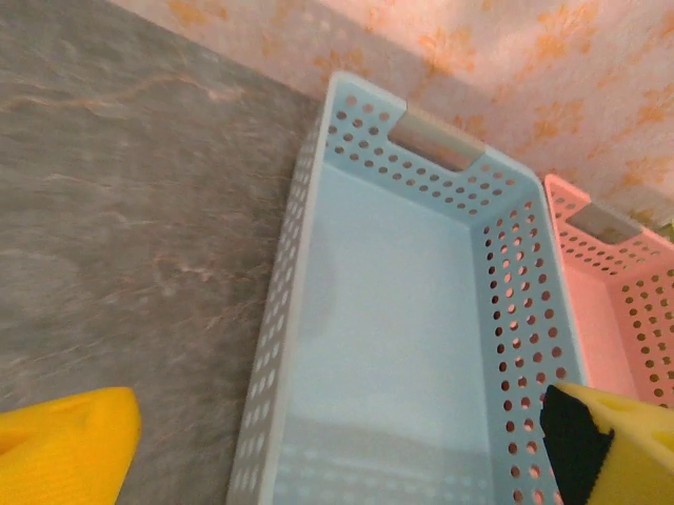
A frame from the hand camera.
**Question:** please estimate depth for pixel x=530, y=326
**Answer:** 31.6 cm

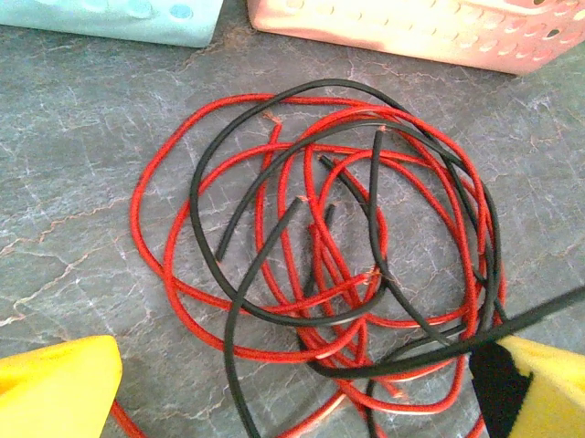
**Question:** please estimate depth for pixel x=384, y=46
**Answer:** 19.1 cm

